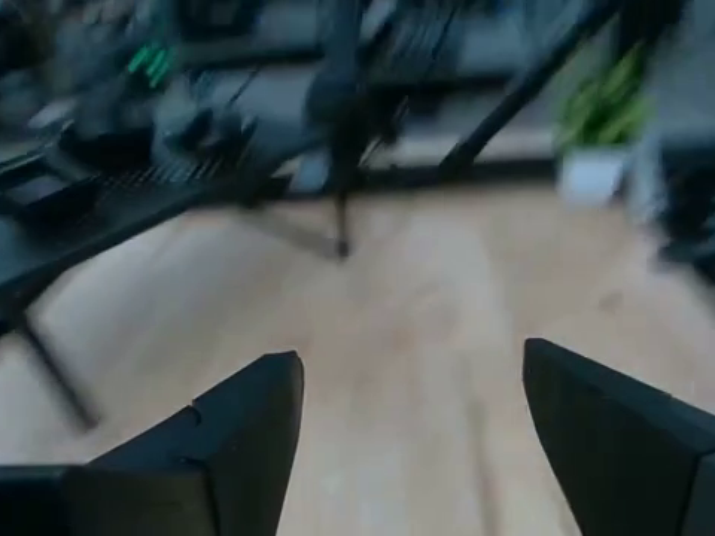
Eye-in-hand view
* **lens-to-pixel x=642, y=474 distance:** 6.6 centimetres.
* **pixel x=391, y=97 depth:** 81.6 centimetres.
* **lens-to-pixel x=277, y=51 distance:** 99.4 centimetres.
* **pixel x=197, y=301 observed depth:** 53.8 centimetres.
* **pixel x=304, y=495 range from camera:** 33.7 centimetres.
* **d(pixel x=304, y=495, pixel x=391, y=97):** 66.3 centimetres.
